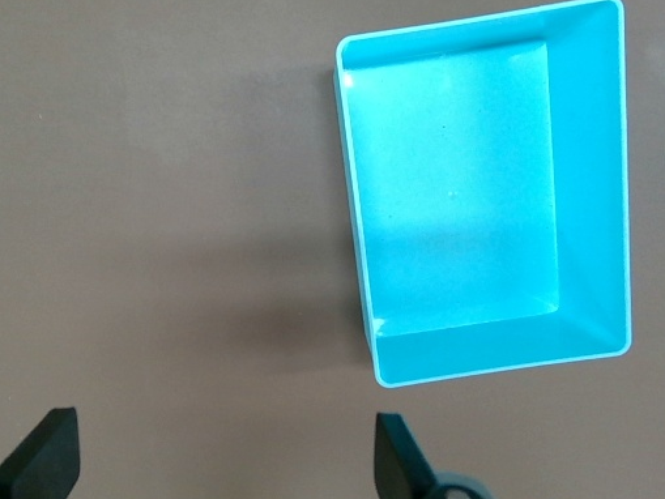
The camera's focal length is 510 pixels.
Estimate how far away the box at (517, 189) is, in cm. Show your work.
Physical size ≈ 24.4 cm
Edge pixels: (351, 210), (627, 176)
Apparent size = √((627 - 351)² + (210 - 176)²) = 278 px
Distance = focal length · physical size / apparent size = 510 · 24.4 / 278 = 44.8 cm
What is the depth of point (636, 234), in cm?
55.0
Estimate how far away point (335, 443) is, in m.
0.60
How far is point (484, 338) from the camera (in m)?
0.53
